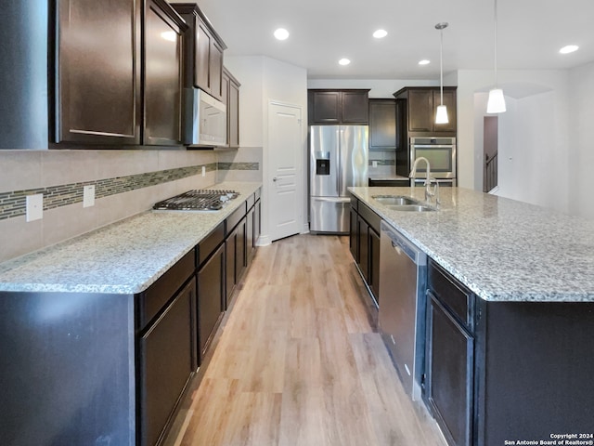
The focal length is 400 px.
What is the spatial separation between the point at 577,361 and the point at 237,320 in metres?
2.35

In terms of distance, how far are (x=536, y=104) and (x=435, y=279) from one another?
6.98m

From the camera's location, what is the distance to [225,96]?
4.46 m

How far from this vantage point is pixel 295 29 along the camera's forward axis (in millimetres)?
4539

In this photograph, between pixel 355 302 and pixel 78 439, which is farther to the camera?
pixel 355 302

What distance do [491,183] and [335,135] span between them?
6.71 meters

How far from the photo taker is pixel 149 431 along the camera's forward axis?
1.40m

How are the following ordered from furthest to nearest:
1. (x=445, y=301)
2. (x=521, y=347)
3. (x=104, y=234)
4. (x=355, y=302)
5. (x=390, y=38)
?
(x=390, y=38)
(x=355, y=302)
(x=104, y=234)
(x=445, y=301)
(x=521, y=347)

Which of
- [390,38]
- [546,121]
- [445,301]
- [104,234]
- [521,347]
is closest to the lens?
[521,347]

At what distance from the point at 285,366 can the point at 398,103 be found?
562 centimetres

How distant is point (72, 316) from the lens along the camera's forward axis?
1278 millimetres

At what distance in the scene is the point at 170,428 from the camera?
1653mm

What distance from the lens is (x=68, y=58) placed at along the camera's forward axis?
133 cm

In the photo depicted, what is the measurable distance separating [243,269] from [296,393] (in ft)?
6.11

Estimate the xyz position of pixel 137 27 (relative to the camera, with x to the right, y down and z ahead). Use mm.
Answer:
(-756, -928, 1903)

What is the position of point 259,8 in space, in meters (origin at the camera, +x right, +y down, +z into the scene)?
(-0.37, -2.09, 3.92)

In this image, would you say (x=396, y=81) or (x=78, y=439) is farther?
(x=396, y=81)

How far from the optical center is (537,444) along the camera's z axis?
1.28m

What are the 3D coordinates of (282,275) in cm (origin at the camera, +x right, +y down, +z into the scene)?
(-16, 57, 436)

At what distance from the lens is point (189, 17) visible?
2789mm

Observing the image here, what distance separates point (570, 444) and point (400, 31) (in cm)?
440

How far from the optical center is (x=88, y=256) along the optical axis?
1.59 metres

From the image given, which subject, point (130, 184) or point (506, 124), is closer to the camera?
point (130, 184)
